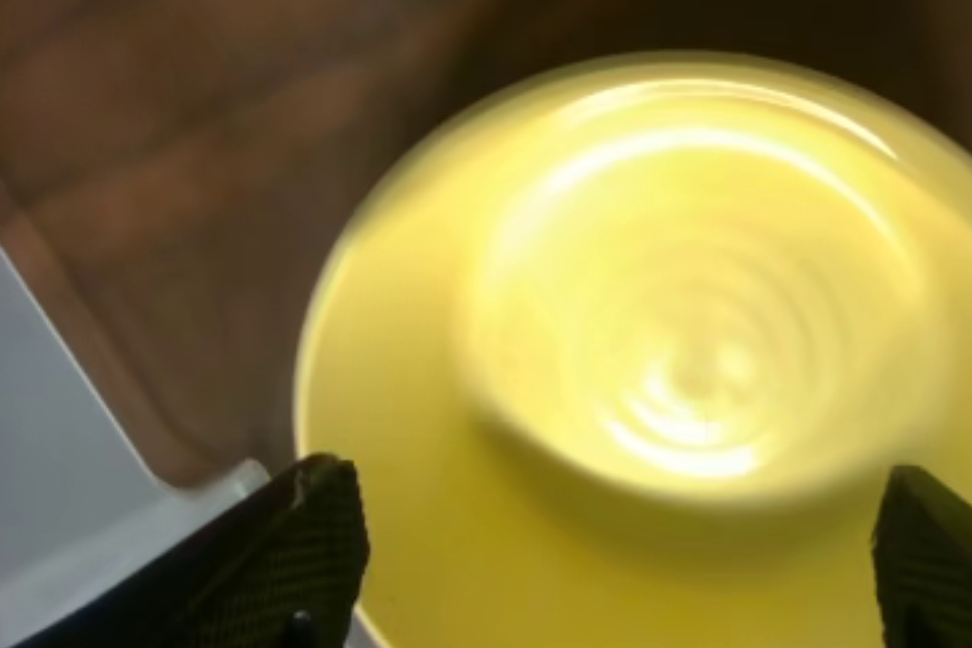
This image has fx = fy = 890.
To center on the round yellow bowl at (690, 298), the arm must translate right.
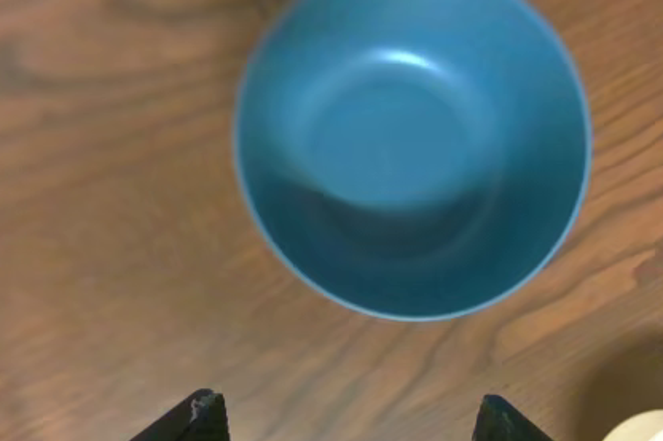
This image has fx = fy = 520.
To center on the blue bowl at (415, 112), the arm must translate right.
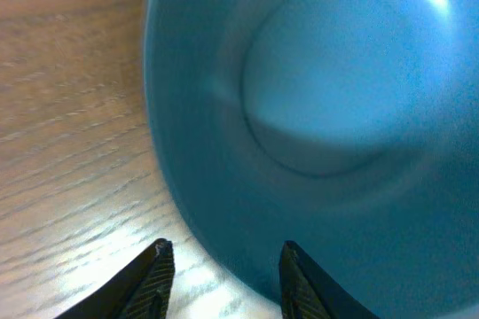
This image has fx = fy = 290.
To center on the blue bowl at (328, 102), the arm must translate right.
